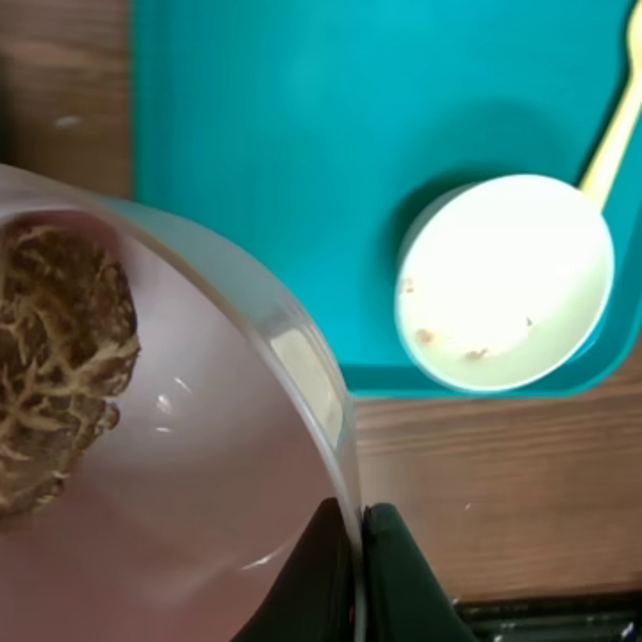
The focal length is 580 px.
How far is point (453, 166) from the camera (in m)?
0.32
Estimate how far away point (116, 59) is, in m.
0.27
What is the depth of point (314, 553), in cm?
7.3
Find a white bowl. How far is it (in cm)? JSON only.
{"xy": [505, 279], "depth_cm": 33.5}
